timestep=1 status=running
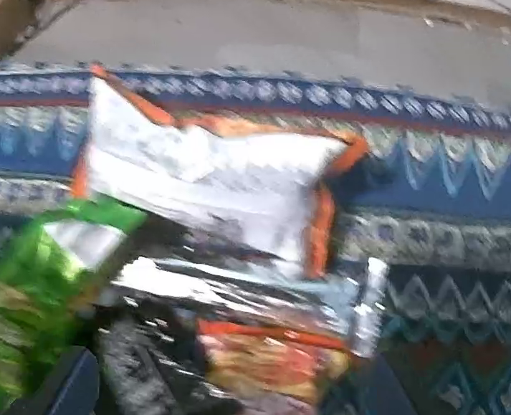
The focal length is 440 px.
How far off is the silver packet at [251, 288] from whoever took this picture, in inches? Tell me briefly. 8.4 inches.
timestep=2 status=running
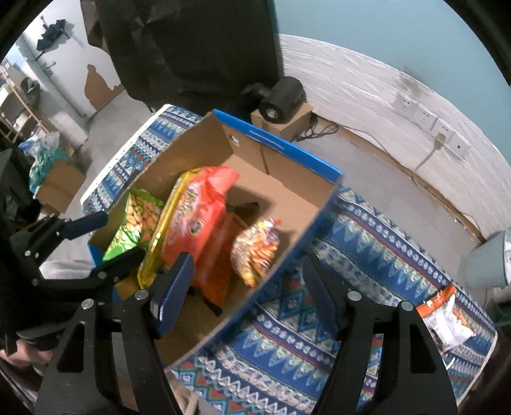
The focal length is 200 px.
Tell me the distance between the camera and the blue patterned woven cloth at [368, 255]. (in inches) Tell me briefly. 9.6 inches or so.
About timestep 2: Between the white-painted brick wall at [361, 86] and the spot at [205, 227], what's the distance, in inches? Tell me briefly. Roughly 29.0 inches in a straight line.
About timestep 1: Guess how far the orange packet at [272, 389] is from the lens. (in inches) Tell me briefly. Maybe 6.7 inches.
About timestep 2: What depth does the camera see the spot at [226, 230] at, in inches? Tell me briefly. Roughly 9.8 inches.
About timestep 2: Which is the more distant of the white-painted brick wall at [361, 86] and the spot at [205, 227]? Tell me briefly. The white-painted brick wall at [361, 86], I'd say.
